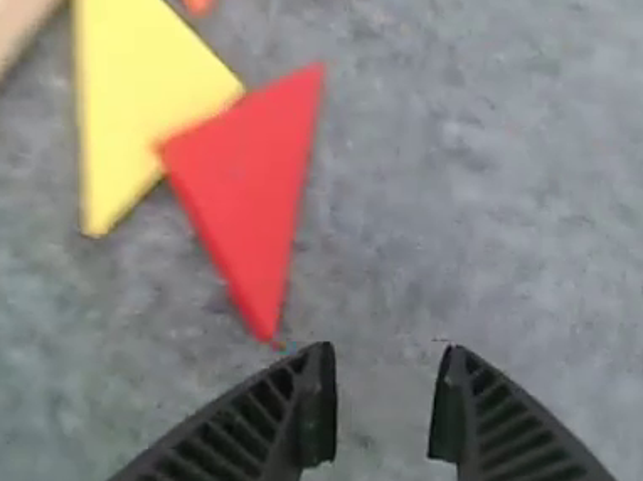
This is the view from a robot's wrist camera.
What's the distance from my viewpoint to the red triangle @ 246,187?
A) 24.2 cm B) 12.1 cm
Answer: A
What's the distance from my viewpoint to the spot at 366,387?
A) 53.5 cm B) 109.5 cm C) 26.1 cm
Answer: C
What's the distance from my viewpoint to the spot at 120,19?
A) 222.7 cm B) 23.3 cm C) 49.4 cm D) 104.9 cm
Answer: B
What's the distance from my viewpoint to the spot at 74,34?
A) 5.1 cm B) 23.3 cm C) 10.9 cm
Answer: B
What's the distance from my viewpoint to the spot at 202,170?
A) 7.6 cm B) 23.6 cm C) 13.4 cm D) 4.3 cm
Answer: B
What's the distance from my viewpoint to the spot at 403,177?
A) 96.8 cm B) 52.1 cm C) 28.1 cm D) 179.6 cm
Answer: C
